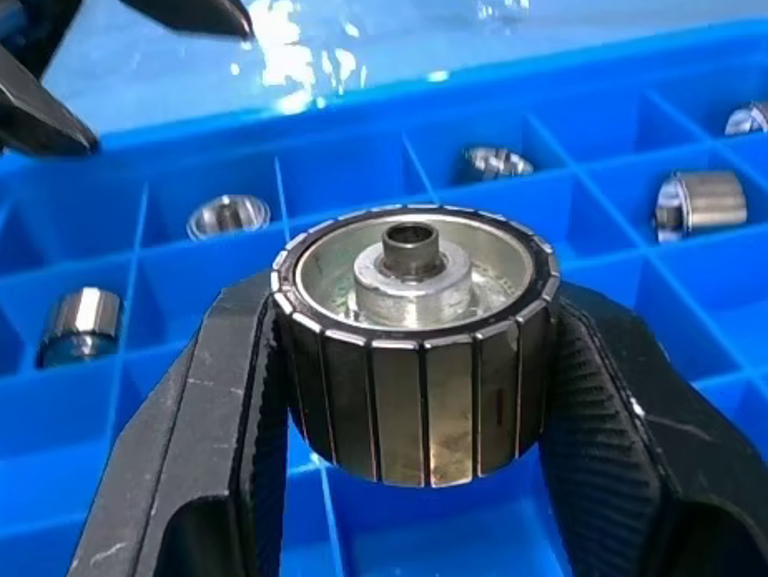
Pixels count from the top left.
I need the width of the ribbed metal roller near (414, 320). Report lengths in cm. ~3.3 centimeters
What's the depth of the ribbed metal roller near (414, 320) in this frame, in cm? ~7.7 centimeters
